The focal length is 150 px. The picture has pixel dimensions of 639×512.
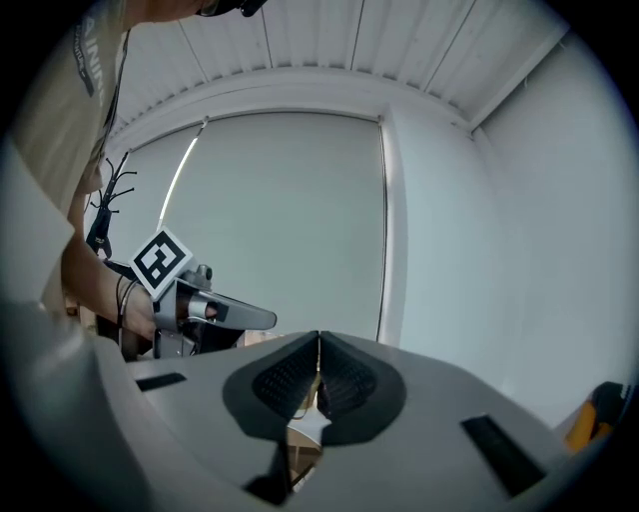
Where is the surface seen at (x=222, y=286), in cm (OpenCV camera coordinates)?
(-63.9, 20.5, 86.7)

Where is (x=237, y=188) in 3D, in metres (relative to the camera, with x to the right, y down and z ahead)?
(-0.576, -0.458, 0.915)

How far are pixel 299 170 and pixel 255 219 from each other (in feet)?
1.48

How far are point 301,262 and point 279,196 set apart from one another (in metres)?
0.46

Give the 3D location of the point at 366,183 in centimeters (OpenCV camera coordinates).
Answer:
(33.6, -51.8, 101.1)

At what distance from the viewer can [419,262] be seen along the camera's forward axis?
29.86 inches

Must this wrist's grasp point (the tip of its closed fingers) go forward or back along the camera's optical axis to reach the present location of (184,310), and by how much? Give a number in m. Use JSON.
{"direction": "forward", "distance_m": 0.020}

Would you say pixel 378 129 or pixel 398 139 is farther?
pixel 378 129

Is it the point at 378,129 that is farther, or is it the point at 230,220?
the point at 378,129

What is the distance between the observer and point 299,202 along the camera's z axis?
0.95m

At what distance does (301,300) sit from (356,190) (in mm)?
831

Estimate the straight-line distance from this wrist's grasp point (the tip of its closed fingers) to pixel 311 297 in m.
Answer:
0.84

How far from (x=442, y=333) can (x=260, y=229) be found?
4.509 ft

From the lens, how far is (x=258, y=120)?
962 mm

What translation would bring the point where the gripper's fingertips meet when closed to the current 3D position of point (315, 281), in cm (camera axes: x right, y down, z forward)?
(-2.8, 11.3, 82.0)

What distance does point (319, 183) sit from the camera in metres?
0.97

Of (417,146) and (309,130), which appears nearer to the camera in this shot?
(417,146)

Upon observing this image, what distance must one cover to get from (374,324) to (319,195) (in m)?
0.95

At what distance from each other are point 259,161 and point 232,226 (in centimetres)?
50.7

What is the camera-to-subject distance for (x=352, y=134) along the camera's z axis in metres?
1.03

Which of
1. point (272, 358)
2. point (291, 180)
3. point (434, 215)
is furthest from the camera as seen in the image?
point (291, 180)

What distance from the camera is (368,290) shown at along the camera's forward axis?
95.6 cm

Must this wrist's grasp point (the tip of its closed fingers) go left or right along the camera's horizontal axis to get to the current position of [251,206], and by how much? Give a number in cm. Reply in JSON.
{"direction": "left", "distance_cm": 45.0}

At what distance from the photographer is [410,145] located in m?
0.81

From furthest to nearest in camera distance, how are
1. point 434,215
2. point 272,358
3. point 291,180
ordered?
point 291,180, point 434,215, point 272,358

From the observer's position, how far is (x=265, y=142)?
954mm

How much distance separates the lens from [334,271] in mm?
942
